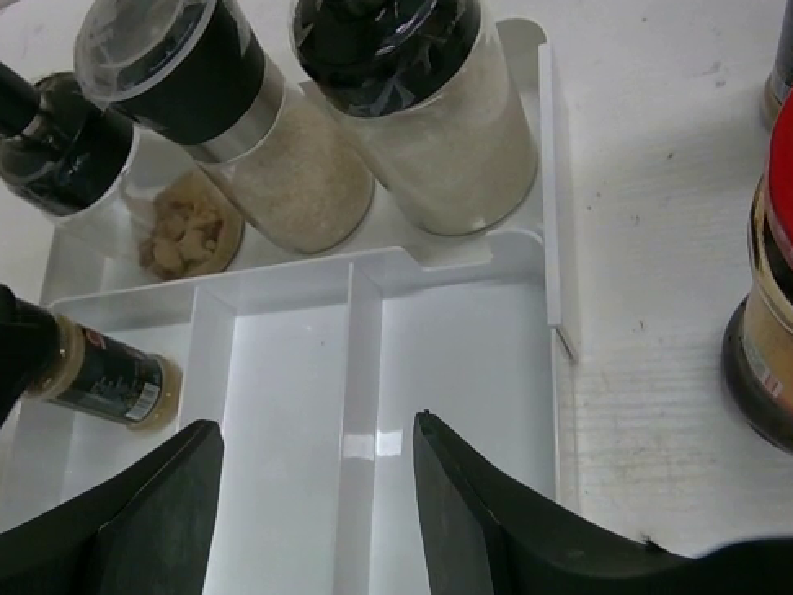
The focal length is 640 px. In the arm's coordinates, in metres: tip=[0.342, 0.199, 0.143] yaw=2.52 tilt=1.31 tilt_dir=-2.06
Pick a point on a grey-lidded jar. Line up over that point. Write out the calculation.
Grey-lidded jar: pixel (168, 56)
Where the gripper would land: (468, 503)
Error right in the image ≈ -0.043 m
Error up in the image ≈ 0.124 m
Image right, in the arm's axes = (cos(yaw), sin(yaw)) = (cos(2.52), sin(2.52)) = (-0.813, 0.582)
Image up, in the arm's axes = (-sin(yaw), cos(yaw)) = (-0.582, -0.813)
Move = error right × image right + error up × image up = -0.043 × (-0.813, 0.582) + 0.124 × (-0.582, -0.813) = (-0.037, -0.126) m
New position = tip + move = (0.342, 0.199) + (-0.037, -0.126) = (0.305, 0.073) m
Length of the move = √((-0.037)² + (-0.126)²) = 0.131 m
Lined up before moving (within 0.02 m)? 0.131 ≥ 0.02, so no
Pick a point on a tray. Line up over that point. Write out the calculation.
Tray: pixel (314, 357)
Where the gripper would land: (468, 503)
Error right in the image ≈ -0.065 m
Error up in the image ≈ 0.072 m
Image right, in the arm's axes = (cos(yaw), sin(yaw)) = (cos(2.52), sin(2.52)) = (-0.813, 0.582)
Image up, in the arm's axes = (-sin(yaw), cos(yaw)) = (-0.582, -0.813)
Move = error right × image right + error up × image up = -0.065 × (-0.813, 0.582) + 0.072 × (-0.582, -0.813) = (0.011, -0.096) m
New position = tip + move = (0.342, 0.199) + (0.011, -0.096) = (0.353, 0.103) m
Length of the move = √(0.011² + (-0.096)²) = 0.097 m
Lined up before moving (within 0.02 m)? 0.097 ≥ 0.02, so no
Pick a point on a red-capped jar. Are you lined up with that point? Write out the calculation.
Red-capped jar: pixel (785, 403)
Where the gripper would land: (468, 503)
Error right in the image ≈ 0.103 m
Error up in the image ≈ 0.012 m
Image right, in the arm's axes = (cos(yaw), sin(yaw)) = (cos(2.52), sin(2.52)) = (-0.813, 0.582)
Image up, in the arm's axes = (-sin(yaw), cos(yaw)) = (-0.582, -0.813)
Move = error right × image right + error up × image up = 0.103 × (-0.813, 0.582) + 0.012 × (-0.582, -0.813) = (-0.091, 0.050) m
New position = tip + move = (0.342, 0.199) + (-0.091, 0.050) = (0.251, 0.249) m
Length of the move = √((-0.091)² + 0.050²) = 0.104 m
Lined up (within 0.02 m)? 0.104 ≥ 0.02, so no
